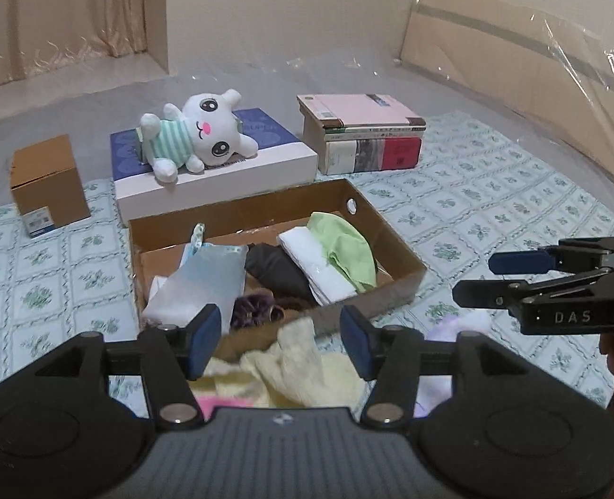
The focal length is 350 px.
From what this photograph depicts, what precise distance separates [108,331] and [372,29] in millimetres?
1729

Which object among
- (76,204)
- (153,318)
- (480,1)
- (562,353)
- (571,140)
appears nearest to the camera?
(153,318)

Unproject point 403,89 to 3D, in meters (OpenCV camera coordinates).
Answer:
(0.378, -0.603, 1.212)

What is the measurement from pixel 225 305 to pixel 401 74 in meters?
1.450

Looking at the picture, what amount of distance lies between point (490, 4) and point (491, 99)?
1.511 ft

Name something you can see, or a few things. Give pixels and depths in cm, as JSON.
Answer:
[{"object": "white towel", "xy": [313, 260], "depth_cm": 42.1}, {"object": "plastic bag", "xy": [197, 286], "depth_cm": 36.8}, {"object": "open cardboard box", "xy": [405, 253], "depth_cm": 44.8}, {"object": "dark garment", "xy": [275, 270], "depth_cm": 41.6}, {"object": "green cloth", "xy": [346, 251], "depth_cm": 46.0}, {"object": "small brown carton", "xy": [48, 180], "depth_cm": 43.6}]

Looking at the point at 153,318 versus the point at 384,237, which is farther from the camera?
the point at 384,237

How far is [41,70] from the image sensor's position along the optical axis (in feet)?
4.346

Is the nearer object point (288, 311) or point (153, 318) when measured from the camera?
point (153, 318)

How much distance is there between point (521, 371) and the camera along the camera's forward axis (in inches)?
2.77

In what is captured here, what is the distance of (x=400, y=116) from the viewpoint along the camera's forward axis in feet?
2.267

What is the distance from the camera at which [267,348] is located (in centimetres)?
36.7

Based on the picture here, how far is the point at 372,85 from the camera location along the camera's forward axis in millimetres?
1190

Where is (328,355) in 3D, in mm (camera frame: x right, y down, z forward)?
(23, 109, 352)

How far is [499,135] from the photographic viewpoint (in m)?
0.995

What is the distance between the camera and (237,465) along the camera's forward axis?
1.87 inches

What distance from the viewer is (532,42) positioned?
104.6 centimetres

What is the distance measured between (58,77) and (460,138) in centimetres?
175.9
